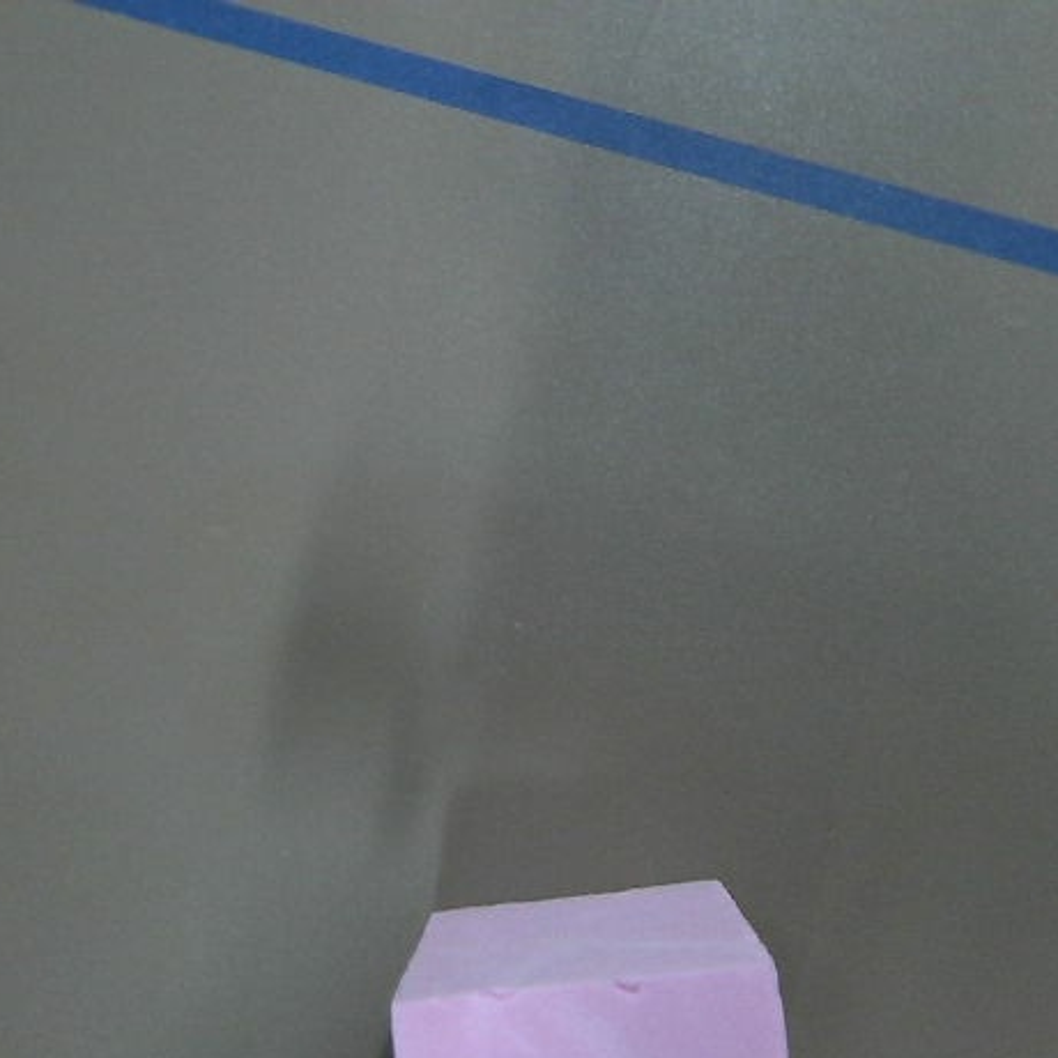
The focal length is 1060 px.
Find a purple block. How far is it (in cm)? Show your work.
Position in the image: (610, 999)
Endpoints: (399, 992), (778, 992)
Apparent span = 778 - 399 = 379 px
Real span ≈ 6.2 cm
Depth = focal length · real span / apparent span = 1060 · 6.2 / 379 = 17.3 cm
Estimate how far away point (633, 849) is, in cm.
23.2
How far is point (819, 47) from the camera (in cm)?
24.6
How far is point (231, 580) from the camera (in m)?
0.239
